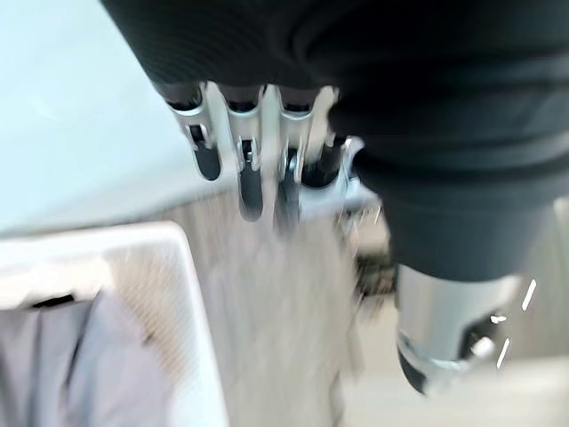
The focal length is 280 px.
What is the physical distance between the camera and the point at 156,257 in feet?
1.158

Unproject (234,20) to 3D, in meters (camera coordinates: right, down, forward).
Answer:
(-0.012, -0.046, 0.061)

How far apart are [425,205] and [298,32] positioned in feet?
0.201

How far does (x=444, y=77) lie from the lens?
6.5 centimetres

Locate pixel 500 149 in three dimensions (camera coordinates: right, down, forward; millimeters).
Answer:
(57, -22, 76)

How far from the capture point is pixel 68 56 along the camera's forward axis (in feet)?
0.526

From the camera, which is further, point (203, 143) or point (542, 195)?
point (203, 143)

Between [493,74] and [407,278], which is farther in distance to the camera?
[407,278]

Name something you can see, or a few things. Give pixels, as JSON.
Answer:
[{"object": "grey garment", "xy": [99, 374]}]

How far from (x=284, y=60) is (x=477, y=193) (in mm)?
68

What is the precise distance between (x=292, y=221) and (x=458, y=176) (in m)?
0.137

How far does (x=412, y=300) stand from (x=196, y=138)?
5.32 inches

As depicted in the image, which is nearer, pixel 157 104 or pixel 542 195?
pixel 542 195

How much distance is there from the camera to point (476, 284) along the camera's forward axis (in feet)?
0.379

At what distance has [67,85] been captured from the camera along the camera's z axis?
166 millimetres

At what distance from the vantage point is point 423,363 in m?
0.192

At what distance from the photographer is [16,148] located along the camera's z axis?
180 mm

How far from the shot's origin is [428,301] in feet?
0.449
